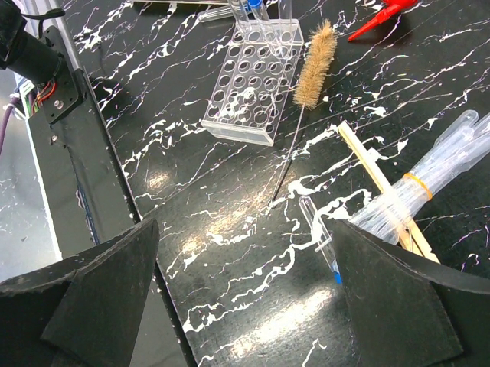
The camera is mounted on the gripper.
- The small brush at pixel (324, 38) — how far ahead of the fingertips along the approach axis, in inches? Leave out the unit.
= 9.5
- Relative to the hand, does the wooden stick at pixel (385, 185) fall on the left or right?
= right
